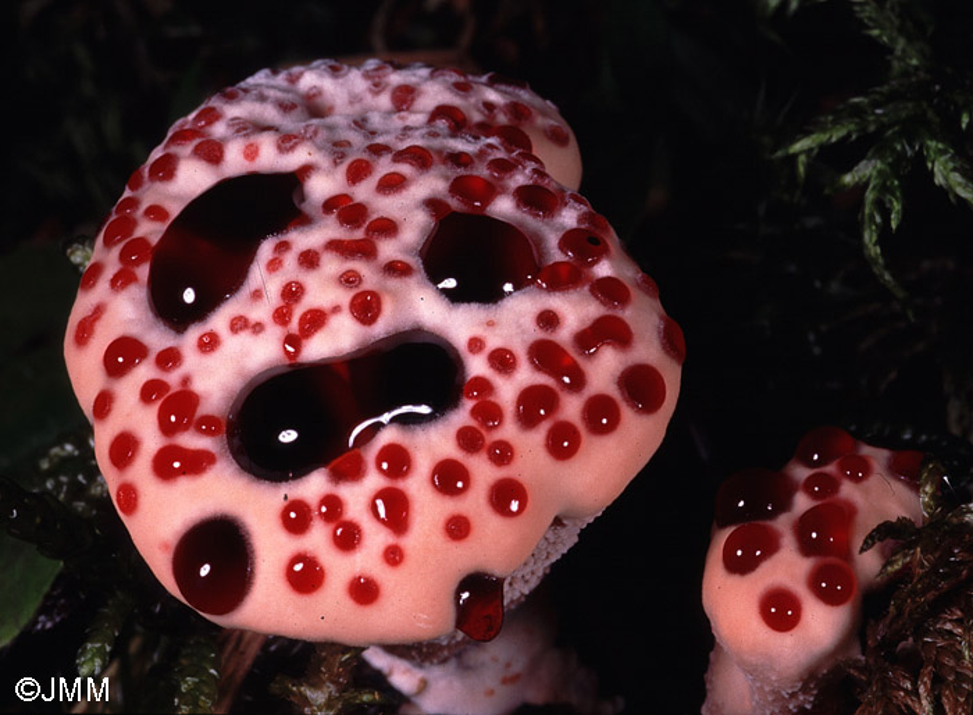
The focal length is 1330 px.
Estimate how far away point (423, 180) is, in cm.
9.9
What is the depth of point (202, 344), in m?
0.093
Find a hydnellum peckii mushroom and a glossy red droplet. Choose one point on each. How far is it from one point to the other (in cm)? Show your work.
Hydnellum peckii mushroom: pixel (366, 354), depth ≈ 9.2 cm
Glossy red droplet: pixel (213, 565), depth ≈ 8.9 cm
Offset in the image plane ≈ 1.7 cm
Depth offset = 9.2 − 8.9 = 0.3 cm
Total distance = √(offset in the image plane² + depth offset²) = √(1.7² + 0.3²) = 1.7 cm
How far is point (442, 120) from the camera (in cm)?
10.8
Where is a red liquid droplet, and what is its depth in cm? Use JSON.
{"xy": [217, 244], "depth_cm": 9.8}
